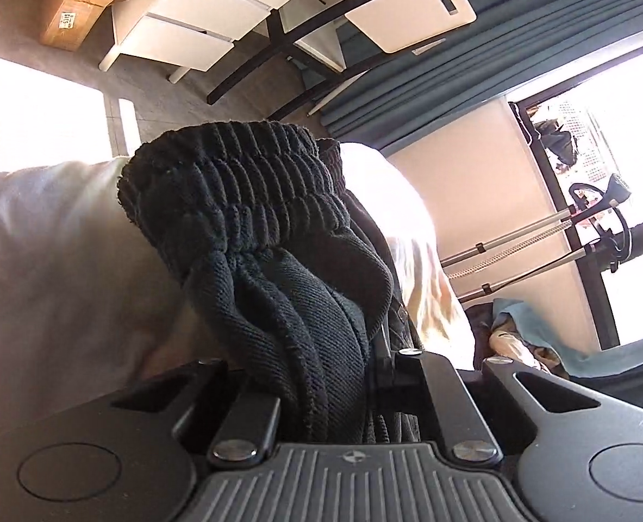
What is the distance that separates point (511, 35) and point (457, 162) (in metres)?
0.635

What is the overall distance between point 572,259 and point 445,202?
67.8 centimetres

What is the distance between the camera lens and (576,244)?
1569mm

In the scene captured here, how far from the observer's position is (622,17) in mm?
1120

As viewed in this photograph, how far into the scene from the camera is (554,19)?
1.285 m

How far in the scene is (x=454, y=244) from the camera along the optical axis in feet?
5.825

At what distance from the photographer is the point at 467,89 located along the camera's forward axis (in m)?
1.557

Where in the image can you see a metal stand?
[522, 233]

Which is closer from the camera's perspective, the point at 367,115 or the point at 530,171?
the point at 530,171

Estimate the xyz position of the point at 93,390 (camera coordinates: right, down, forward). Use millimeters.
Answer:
(-133, 77, 201)

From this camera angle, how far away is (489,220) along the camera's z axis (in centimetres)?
167.5

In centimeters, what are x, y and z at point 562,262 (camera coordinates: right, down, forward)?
(84.5, 1.5, 125.6)

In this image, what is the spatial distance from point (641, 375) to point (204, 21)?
6.954 feet

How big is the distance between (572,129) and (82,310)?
80.19 inches

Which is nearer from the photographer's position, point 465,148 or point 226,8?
point 226,8

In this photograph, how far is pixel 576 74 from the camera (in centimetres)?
146.7

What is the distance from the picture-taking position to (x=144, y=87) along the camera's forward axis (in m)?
1.111

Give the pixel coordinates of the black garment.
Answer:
(272, 263)

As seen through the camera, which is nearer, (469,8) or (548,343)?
(469,8)
